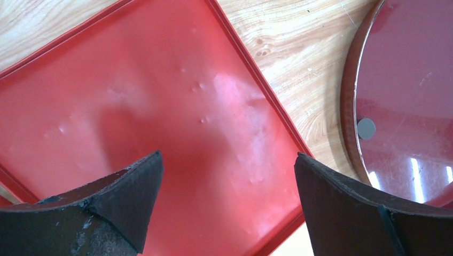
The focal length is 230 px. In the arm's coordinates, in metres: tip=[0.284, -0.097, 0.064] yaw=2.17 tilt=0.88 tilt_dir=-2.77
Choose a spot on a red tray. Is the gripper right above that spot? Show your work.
Red tray: pixel (145, 84)
Going straight down, the gripper lands at: (211, 147)
Offset right in the image: about -0.054 m
Offset up in the image: about 0.052 m
Image right, in the arm's axes = (cos(yaw), sin(yaw)) = (cos(2.17), sin(2.17)) = (-0.564, 0.826)
Image up, in the arm's axes = (-sin(yaw), cos(yaw)) = (-0.826, -0.564)
Move = offset right * image right + offset up * image up = -0.054 * (-0.564, 0.826) + 0.052 * (-0.826, -0.564) = (-0.012, -0.074) m
Target = tip + move = (0.284, -0.097) + (-0.012, -0.074) = (0.272, -0.171) m
Length of the move = sqrt((-0.012)^2 + (-0.074)^2) = 0.075 m
Lined up (within 0.02 m)? 0.075 >= 0.02, so no
